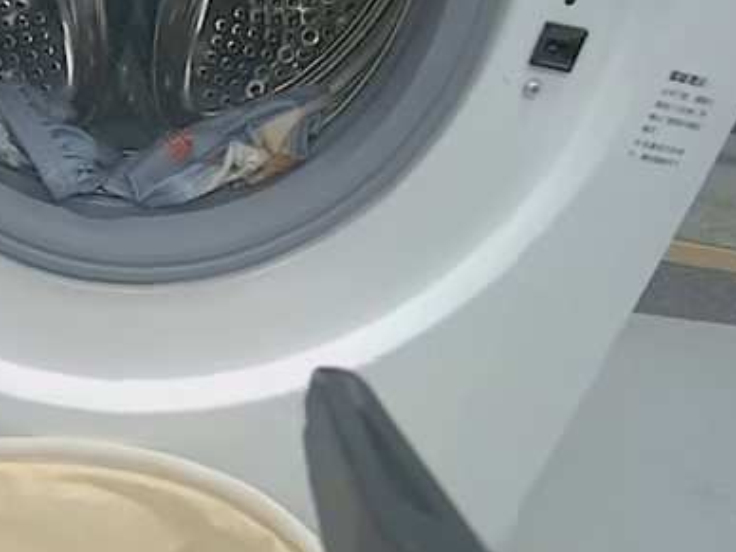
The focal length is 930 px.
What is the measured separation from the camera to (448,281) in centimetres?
52.7

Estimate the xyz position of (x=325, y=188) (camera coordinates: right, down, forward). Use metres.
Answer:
(-0.022, -0.044, 0.488)

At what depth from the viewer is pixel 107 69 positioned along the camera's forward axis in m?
0.550

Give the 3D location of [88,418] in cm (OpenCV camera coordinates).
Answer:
(-15.9, 8.4, 51.9)

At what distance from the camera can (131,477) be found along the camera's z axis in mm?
530

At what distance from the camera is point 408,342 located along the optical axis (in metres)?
0.530

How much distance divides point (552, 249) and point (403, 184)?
0.083 metres

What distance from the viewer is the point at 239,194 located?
52.8 cm

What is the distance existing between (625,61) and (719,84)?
4.5cm

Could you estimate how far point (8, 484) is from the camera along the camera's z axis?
1.657ft

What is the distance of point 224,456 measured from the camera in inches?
21.80

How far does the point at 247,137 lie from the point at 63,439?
20.9 centimetres

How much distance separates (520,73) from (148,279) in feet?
0.705

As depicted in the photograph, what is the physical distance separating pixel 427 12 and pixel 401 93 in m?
0.040

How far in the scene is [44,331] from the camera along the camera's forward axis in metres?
0.503

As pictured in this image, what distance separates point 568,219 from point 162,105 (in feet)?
0.786

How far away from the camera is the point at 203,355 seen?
532 millimetres

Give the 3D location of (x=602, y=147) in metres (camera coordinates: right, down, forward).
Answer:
(0.110, -0.062, 0.487)
